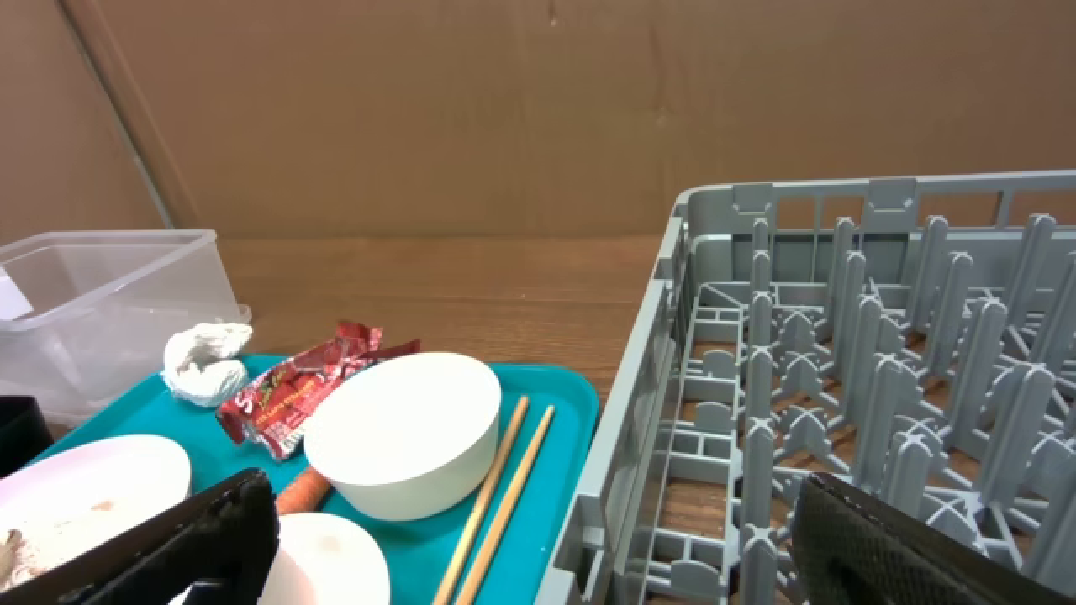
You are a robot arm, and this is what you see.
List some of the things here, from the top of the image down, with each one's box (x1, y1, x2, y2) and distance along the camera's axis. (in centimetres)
- gray plastic dish rack: [538, 171, 1076, 605], 30.6 cm
- clear plastic container: [0, 230, 249, 427], 43.7 cm
- red snack wrapper: [217, 323, 420, 462], 40.0 cm
- crumpled white paper: [161, 323, 252, 408], 46.2 cm
- white bowl: [304, 353, 501, 521], 32.3 cm
- teal tray: [39, 355, 599, 605], 29.6 cm
- wooden chopstick: [434, 397, 530, 605], 31.9 cm
- wooden chopstick: [456, 407, 555, 605], 29.2 cm
- white plate: [0, 435, 192, 561], 36.5 cm
- orange carrot: [276, 467, 330, 516], 32.6 cm

